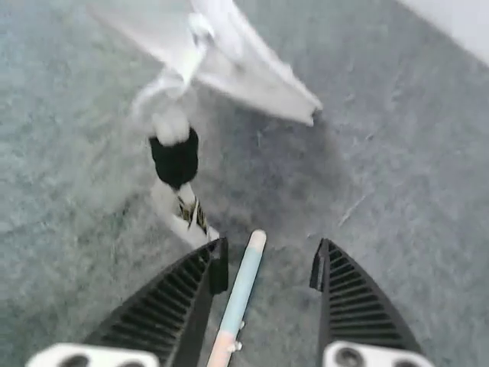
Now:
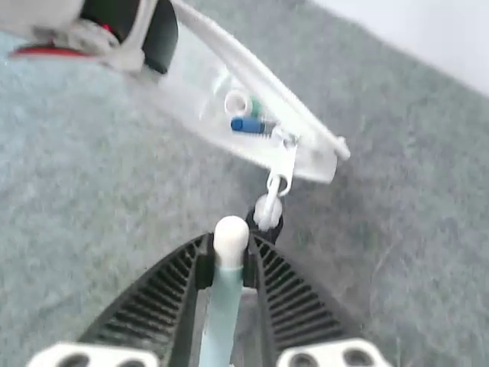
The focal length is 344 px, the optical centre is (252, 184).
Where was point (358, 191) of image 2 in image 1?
[335, 140]
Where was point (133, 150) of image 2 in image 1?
[96, 75]
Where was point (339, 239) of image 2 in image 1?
[310, 188]
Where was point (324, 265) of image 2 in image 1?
[292, 213]
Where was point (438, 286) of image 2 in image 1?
[401, 238]
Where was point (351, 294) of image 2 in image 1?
[315, 242]
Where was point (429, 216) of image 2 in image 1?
[403, 171]
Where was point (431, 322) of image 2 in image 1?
[390, 273]
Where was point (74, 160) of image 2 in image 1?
[29, 81]
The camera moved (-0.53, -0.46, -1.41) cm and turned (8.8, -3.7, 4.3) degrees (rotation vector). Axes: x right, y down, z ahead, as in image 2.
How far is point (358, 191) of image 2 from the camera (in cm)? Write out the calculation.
In image 1: (335, 140)
Lens distortion: small
Without the rotation = (335, 140) rotated by (-8.8, 3.7, -4.3) degrees = (356, 186)
Parallax in y = 186 − 191 = -5 px, too small to triangulate
Depth by eye ≈ 30.9 cm
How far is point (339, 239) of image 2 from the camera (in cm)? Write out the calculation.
In image 1: (310, 188)
Lens distortion: small
Without the rotation = (310, 188) rotated by (-8.8, 3.7, -4.3) degrees = (336, 236)
Parallax in x = 336 − 339 = -3 px, too small to triangulate
Depth by eye ≈ 27.9 cm
